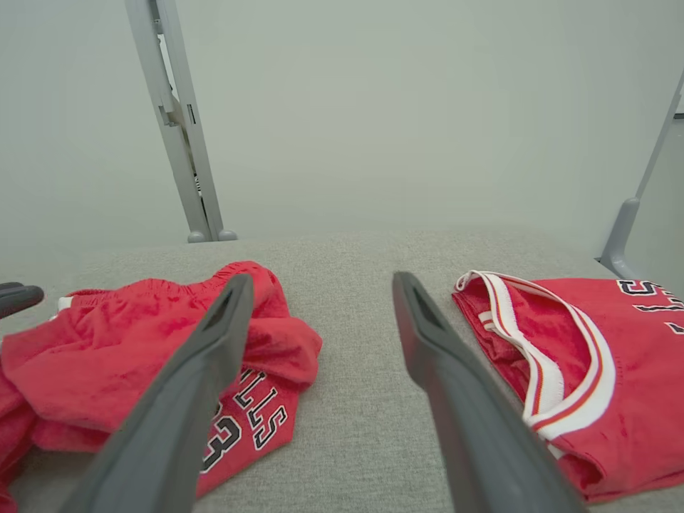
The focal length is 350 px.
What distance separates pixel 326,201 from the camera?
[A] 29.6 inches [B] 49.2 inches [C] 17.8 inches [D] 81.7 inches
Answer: A
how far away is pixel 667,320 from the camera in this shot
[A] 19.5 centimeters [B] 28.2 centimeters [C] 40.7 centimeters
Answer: B
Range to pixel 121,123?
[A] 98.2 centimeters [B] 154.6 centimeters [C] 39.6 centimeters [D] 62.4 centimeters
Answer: D
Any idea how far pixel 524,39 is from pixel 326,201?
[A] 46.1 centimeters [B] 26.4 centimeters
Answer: A
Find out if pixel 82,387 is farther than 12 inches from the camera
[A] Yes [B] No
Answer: B
